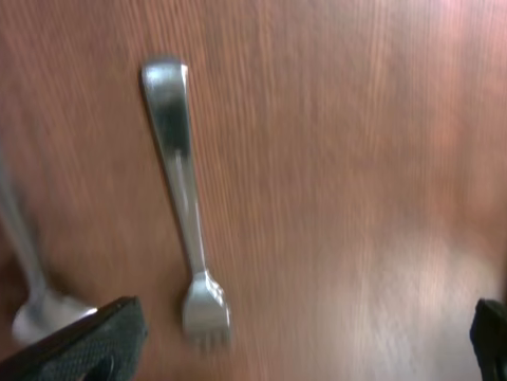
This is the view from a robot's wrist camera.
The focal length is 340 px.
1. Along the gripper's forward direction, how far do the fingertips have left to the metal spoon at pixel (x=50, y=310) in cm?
7.5
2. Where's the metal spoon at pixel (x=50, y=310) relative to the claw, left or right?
left
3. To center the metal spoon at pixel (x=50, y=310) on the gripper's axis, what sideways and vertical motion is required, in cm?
left by 14.6, down by 7.3
